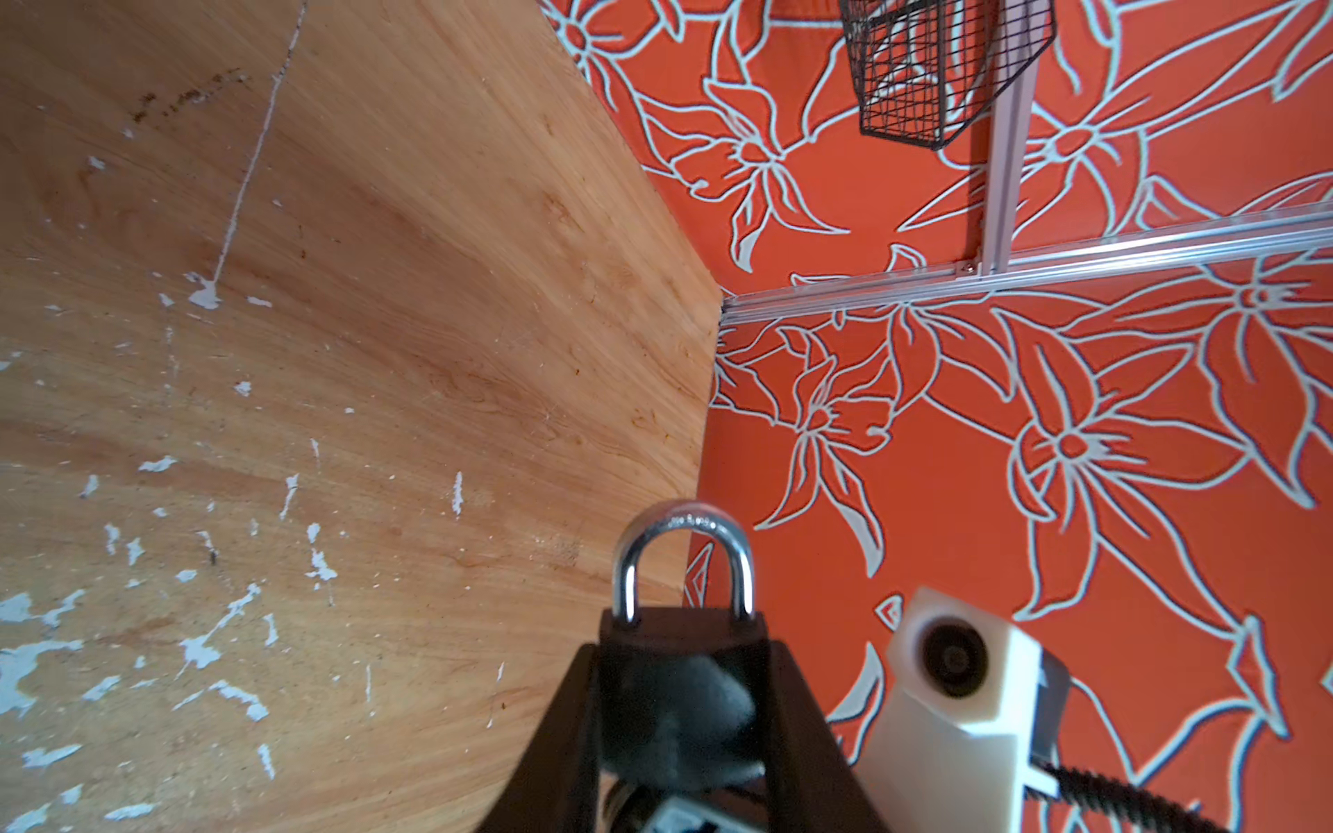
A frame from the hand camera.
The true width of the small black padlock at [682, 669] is 3.1 cm.
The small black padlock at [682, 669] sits 8.0 cm from the camera.
